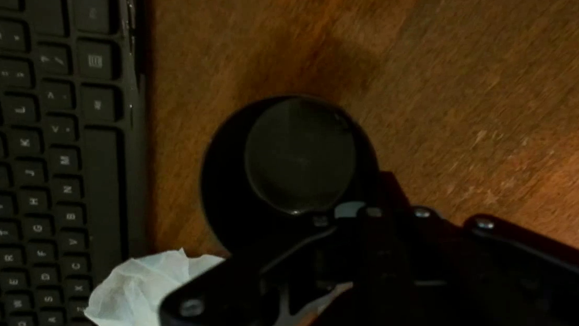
| the spot at pixel (x=117, y=241) distance from lens | 0.25 metres |
| sensor-to-black pot at pixel (x=296, y=161) distance | 0.20 metres |
| distance the counter at pixel (x=489, y=60) to the black pot at pixel (x=296, y=161) | 0.13 metres |
| distance camera to the counter at pixel (x=489, y=60) | 0.22 metres |
